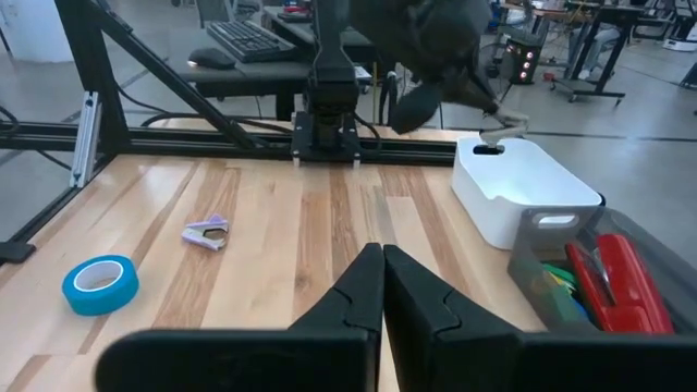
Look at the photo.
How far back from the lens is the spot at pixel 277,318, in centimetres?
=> about 36.0 cm
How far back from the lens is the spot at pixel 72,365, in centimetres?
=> about 30.2 cm
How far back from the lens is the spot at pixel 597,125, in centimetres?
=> about 340.1 cm
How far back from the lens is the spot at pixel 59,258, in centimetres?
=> about 40.0 cm
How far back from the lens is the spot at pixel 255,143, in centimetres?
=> about 63.0 cm
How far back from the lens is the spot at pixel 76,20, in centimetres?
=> about 49.1 cm
